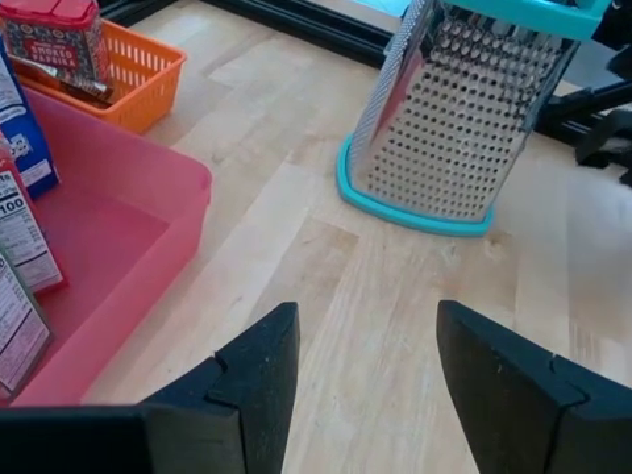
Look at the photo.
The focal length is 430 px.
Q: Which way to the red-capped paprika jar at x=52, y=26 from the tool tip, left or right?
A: For the red-capped paprika jar at x=52, y=26, it's left.
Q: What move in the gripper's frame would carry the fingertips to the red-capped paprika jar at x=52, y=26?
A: It's 0.223m to the left, 0.100m up and 0.266m forward.
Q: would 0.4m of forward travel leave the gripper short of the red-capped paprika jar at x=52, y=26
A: Nope.
